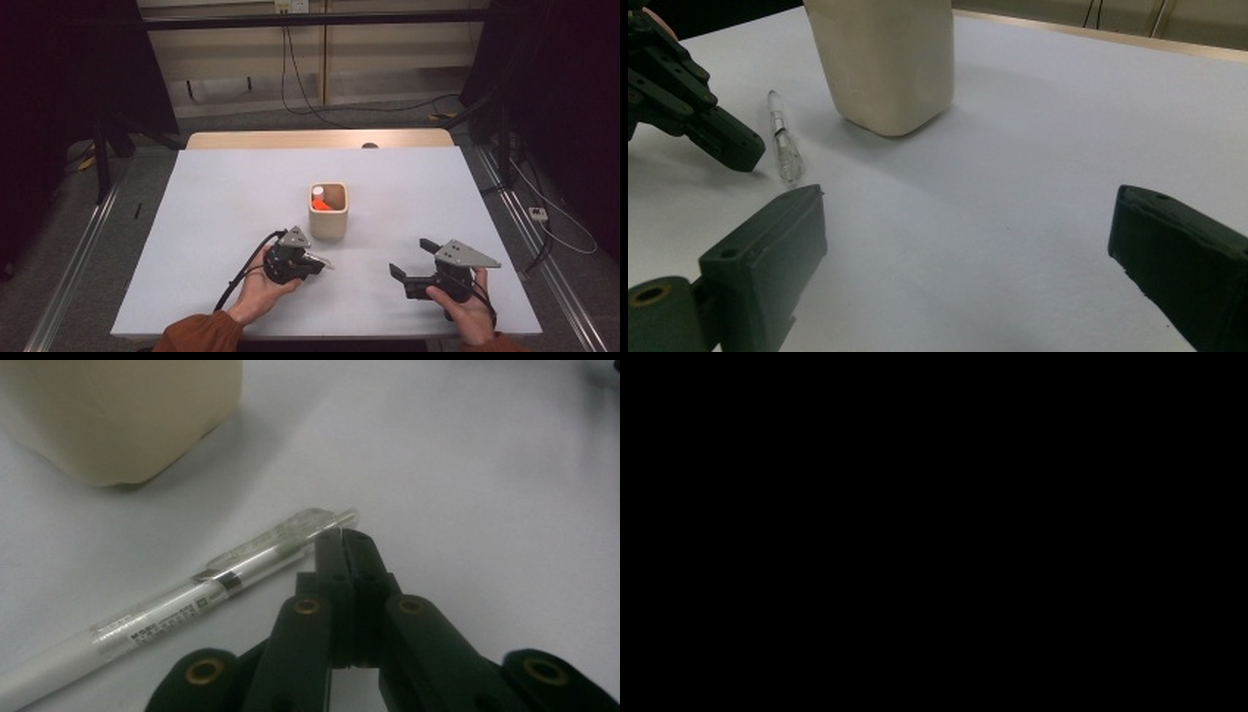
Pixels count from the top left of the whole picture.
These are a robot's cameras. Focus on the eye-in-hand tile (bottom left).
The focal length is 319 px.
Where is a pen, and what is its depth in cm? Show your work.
Pixel: (205, 583)
Opposite edges: (168, 591), (183, 621)
Size in the image = √((183 - 168)² + (621 - 591)²) = 34 px
Actual size ≈ 1.1 cm
Distance = focal length · actual size / size in the image = 319 · 1.1 / 34 = 10.3 cm
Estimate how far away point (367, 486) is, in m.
0.146
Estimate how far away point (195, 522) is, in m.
0.122
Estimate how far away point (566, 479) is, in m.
0.175
